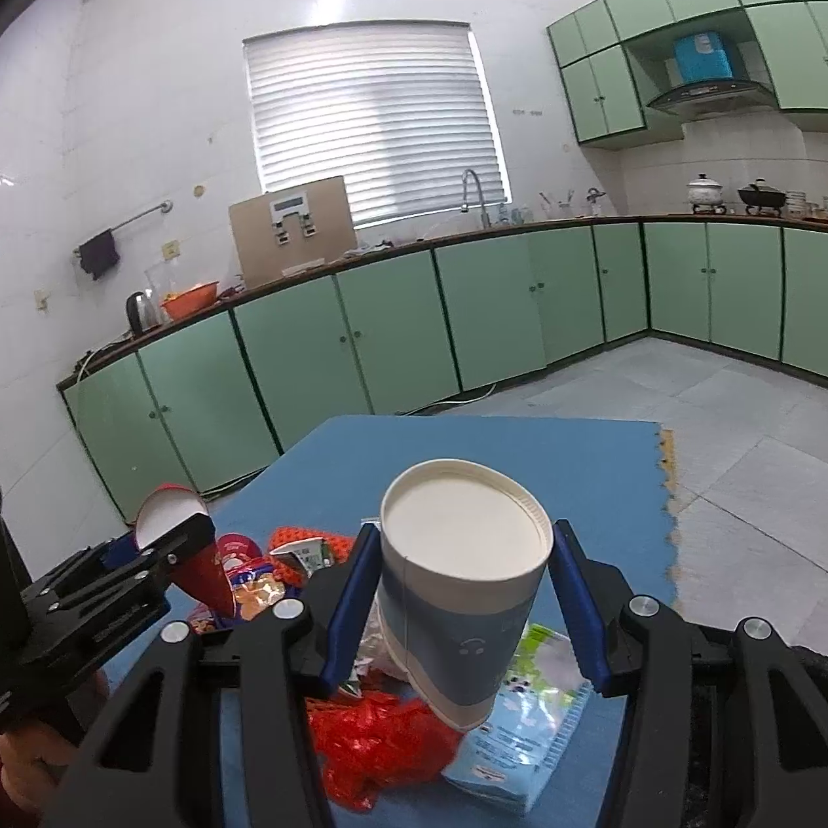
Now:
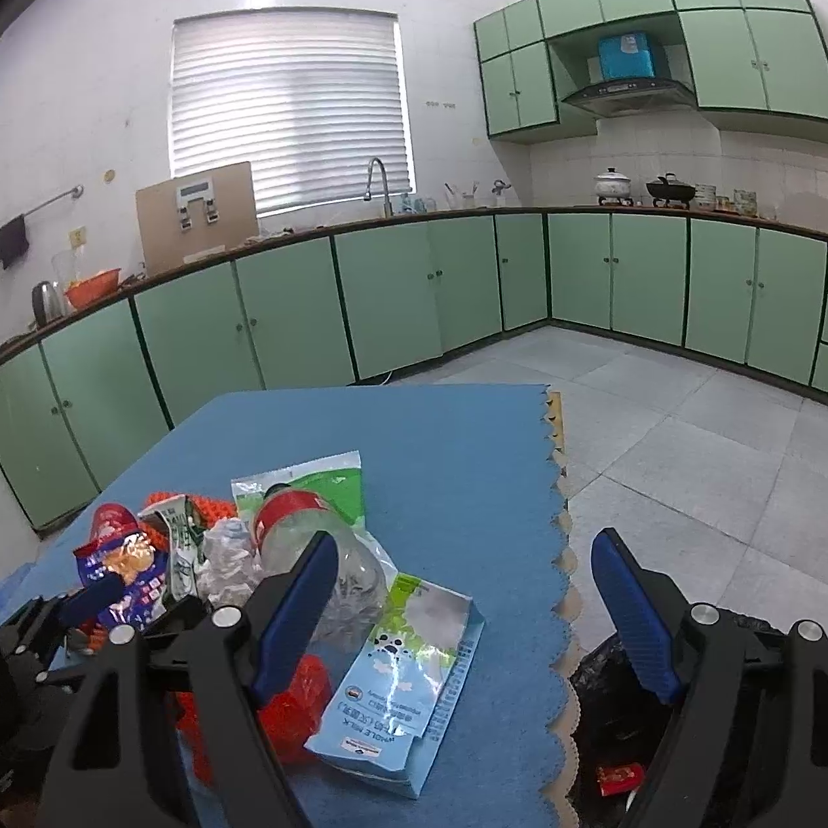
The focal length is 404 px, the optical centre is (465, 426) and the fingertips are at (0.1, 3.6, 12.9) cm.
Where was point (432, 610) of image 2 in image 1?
[559, 657]
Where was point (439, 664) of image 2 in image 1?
[560, 703]
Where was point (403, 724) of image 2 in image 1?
[525, 754]
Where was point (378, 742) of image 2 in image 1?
[503, 769]
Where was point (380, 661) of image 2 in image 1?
[509, 700]
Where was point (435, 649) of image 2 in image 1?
[558, 690]
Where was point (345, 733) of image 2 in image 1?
[476, 762]
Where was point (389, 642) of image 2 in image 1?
[518, 684]
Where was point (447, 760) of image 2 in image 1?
[556, 784]
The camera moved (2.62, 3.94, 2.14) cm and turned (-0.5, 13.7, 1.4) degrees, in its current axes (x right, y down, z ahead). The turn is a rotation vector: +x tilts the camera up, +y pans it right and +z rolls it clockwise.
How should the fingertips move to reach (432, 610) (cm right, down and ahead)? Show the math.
In image 1: (559, 657)
Lens distortion: too large to triangulate
Depth by eye ≈ 20.0 cm
Right of the camera ≈ -1.8 cm
Down from the camera ≈ 9.8 cm
From the fingertips = (right, down, depth) - fingertips = (-1.8, 9.8, 20.0) - (0.1, 3.6, 12.9) = (-1.9, 6.2, 7.1) cm
Between the fingers? no
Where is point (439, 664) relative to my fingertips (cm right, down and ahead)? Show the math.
In image 1: (560, 703)
Lens distortion: too large to triangulate
Depth by eye ≈ 18.2 cm
Right of the camera ≈ -1.3 cm
Down from the camera ≈ 12.2 cm
From the fingertips = (right, down, depth) - fingertips = (-1.3, 12.2, 18.2) - (0.1, 3.6, 12.9) = (-1.4, 8.6, 5.3) cm
Between the fingers? no
